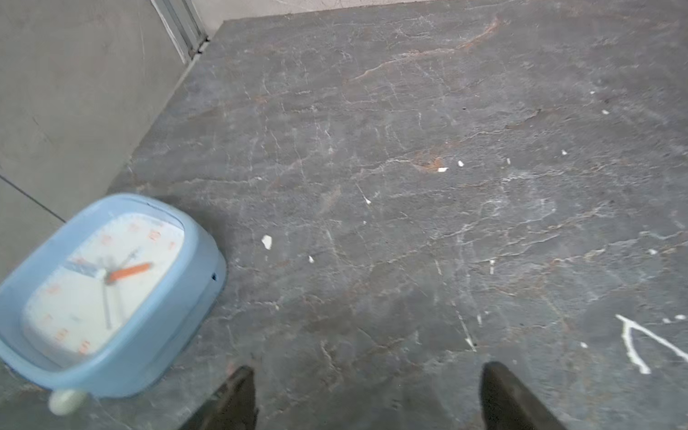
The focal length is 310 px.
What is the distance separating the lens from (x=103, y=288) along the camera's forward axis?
174mm

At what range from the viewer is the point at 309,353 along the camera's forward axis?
160mm

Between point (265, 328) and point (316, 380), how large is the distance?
0.04 m

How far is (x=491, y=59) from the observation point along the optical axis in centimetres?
27.9

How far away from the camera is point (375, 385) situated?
14.6 cm

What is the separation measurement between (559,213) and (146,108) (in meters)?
0.42

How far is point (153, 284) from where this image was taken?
16.9cm

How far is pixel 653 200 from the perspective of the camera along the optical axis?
17.1 cm

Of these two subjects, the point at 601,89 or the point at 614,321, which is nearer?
the point at 614,321

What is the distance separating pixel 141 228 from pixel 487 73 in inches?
11.47

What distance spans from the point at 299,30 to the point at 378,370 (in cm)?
37.1

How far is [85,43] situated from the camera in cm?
31.7

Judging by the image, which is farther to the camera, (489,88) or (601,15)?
(601,15)

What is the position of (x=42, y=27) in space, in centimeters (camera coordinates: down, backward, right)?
(-15.1, -28.8, -25.7)

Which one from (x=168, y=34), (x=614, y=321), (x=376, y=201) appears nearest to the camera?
(x=614, y=321)

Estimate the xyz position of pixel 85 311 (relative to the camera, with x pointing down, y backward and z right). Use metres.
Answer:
(0.046, -0.168, -0.130)

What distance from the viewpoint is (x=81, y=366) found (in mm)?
140
